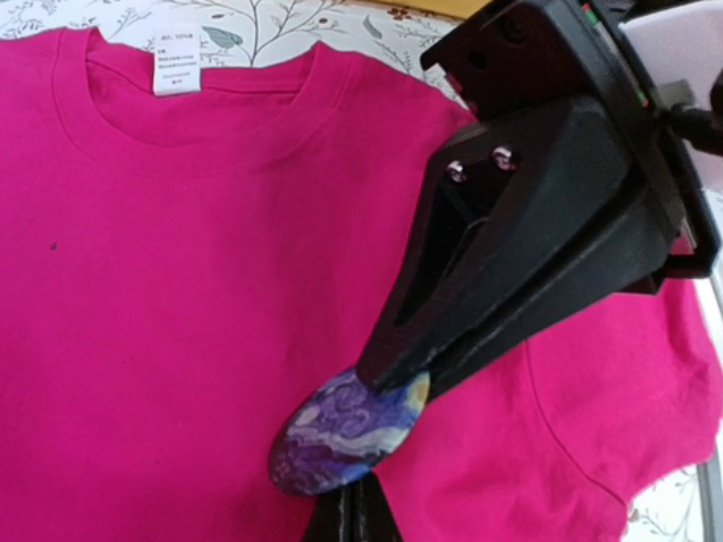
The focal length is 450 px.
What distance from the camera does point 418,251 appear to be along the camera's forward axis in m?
0.117

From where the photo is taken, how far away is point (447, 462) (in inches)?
5.79

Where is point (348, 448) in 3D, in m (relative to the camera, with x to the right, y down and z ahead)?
(-0.003, 0.037, 0.088)

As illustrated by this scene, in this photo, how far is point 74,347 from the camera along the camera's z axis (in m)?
0.138

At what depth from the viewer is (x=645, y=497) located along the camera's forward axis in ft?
0.517

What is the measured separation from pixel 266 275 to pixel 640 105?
0.448ft

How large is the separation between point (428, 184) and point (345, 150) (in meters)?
0.089

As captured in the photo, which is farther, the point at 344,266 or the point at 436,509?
the point at 344,266

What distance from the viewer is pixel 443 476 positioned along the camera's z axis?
0.144 m

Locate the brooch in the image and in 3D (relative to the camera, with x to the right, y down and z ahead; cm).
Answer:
(346, 431), at (-0.3, 3.4, 9.3)

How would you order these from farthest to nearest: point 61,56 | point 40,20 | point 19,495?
point 40,20, point 61,56, point 19,495

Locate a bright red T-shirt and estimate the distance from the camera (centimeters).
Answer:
(128, 279), 15.5 centimeters

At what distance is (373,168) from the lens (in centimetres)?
20.5

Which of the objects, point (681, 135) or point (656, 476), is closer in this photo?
point (681, 135)

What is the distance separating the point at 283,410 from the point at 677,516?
189 millimetres

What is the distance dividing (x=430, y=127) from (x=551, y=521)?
0.612ft

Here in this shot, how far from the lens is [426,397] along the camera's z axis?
3.51 inches

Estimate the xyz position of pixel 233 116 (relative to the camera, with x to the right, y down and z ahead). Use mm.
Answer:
(-62, -75, 204)

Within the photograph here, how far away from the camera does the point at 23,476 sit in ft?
0.366
